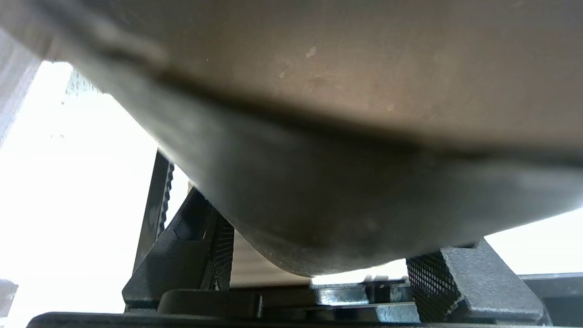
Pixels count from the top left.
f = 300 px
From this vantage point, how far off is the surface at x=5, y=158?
Approximately 0.168 meters.
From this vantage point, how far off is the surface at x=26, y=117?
Approximately 0.185 meters.
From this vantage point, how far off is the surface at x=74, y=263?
Approximately 0.185 meters.
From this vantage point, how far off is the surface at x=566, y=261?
Approximately 0.122 meters.
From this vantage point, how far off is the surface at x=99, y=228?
Approximately 0.196 meters.
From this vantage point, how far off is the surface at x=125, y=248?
Approximately 0.190 meters.
